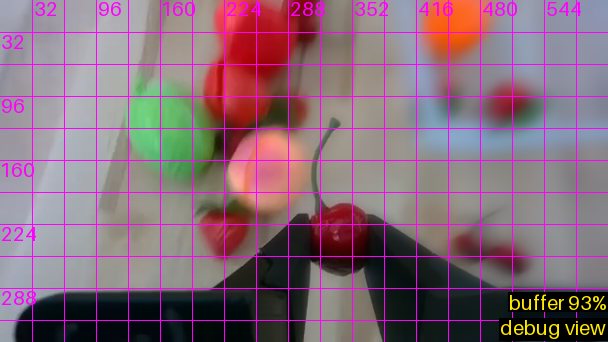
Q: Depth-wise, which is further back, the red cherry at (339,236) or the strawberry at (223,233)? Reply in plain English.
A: Between the red cherry at (339,236) and the strawberry at (223,233), the object deeper in the scene is the strawberry.
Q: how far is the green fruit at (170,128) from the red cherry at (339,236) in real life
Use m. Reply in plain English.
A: Going straight from the red cherry at (339,236) to the green fruit at (170,128) covers 0.146 m.
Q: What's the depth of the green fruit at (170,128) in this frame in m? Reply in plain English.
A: The camera is separated from the green fruit at (170,128) by 0.192 m.
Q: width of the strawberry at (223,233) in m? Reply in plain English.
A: The strawberry at (223,233) is approximately 0.033 m in width.
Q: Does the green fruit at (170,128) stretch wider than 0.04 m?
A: yes
